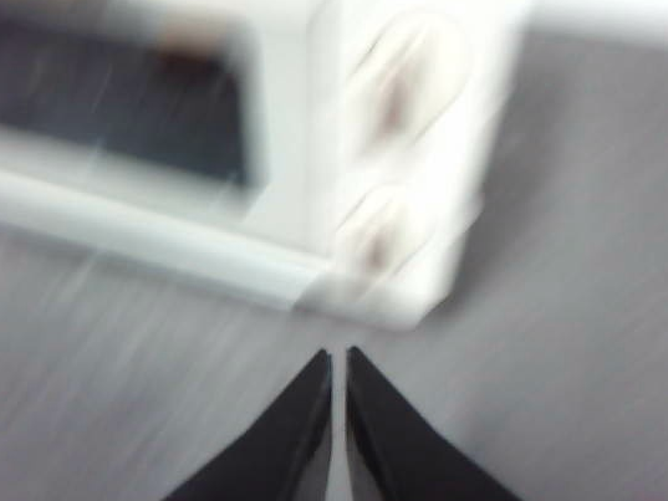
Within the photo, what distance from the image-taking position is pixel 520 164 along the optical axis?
439 millimetres

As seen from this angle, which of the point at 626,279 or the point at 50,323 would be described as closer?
the point at 50,323

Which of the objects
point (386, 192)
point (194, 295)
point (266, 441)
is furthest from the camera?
point (194, 295)

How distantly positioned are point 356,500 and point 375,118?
14.9cm

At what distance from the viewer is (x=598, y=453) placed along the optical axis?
276mm

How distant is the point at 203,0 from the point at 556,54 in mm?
464

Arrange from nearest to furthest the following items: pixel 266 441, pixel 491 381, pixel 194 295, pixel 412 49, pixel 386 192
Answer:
pixel 266 441, pixel 412 49, pixel 386 192, pixel 491 381, pixel 194 295

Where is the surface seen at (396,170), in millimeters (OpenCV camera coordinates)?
(26, -33, 234)

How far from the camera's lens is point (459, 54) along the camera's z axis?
19.2cm

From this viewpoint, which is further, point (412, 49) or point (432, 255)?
point (432, 255)

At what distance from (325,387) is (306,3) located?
0.148 metres

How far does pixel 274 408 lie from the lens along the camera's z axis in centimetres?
9.4

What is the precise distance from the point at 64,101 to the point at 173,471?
188 millimetres

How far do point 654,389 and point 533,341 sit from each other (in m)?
0.064

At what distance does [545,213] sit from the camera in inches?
15.72

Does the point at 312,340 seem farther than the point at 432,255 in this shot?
Yes

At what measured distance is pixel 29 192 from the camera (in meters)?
0.337

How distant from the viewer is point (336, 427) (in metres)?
0.286

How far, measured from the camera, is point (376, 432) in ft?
0.280

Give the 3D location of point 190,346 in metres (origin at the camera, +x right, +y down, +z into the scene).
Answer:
(-0.080, 0.053, 0.316)

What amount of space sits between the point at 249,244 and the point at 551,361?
0.584 ft

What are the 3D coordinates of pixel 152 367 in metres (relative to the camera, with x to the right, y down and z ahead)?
(-0.098, 0.063, 0.305)

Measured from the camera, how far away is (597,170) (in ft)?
1.429
